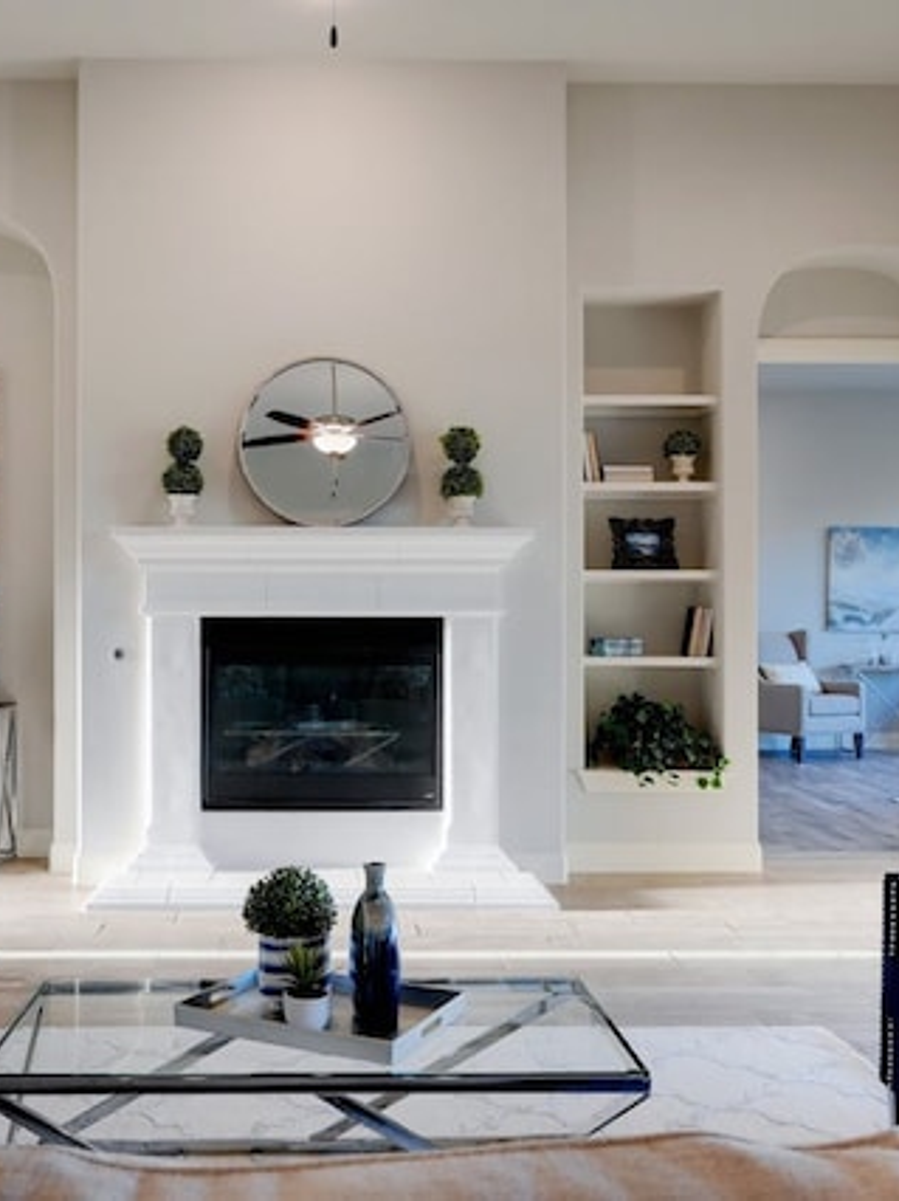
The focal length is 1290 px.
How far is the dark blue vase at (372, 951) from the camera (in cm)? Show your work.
Endpoints: (375, 861), (374, 1038)
Actual size ≈ 34.8 cm
Apparent size = √((375 - 374)² + (1038 - 861)²) = 177 px
Distance from the camera = focal length × actual size / apparent size = 1290 × 34.8 / 177 = 253.6 cm
